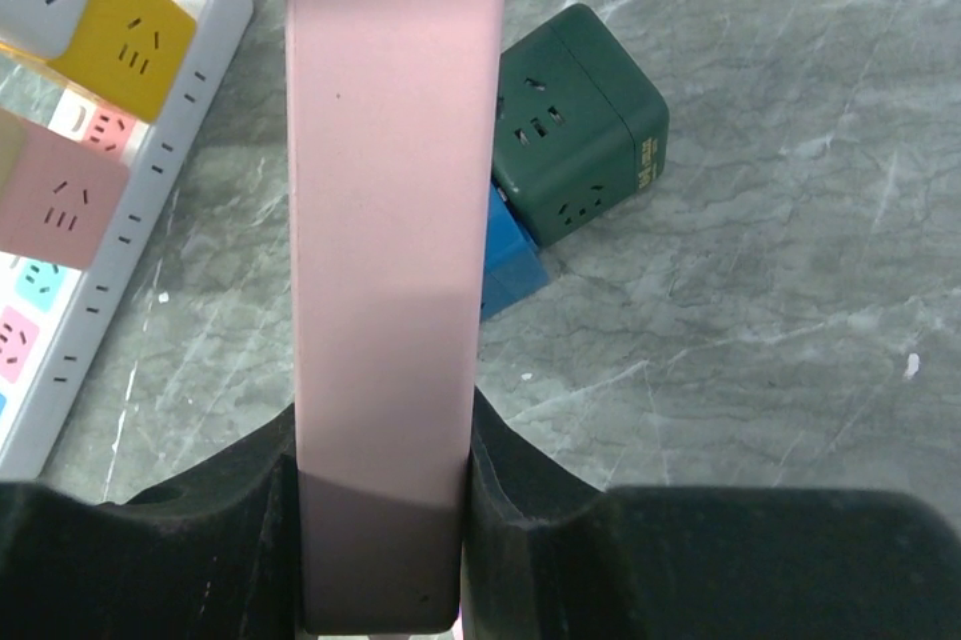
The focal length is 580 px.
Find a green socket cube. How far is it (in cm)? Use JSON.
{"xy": [583, 107], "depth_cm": 18.9}
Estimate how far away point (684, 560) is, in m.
0.03
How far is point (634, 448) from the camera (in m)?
0.22
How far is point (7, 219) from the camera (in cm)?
24.9
